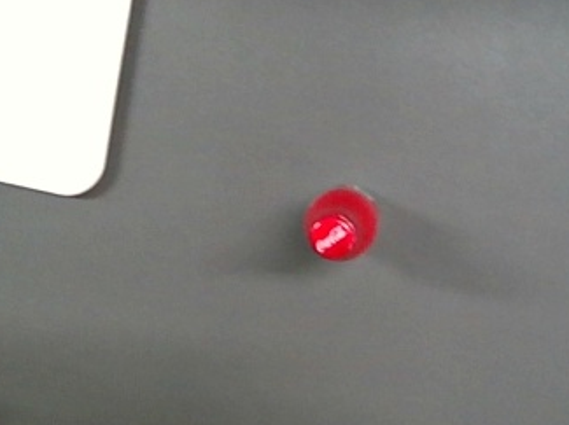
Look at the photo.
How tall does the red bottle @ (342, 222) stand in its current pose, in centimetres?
Its top is 13.2 cm up.
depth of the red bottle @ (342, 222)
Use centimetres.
45.8 cm, roughly.
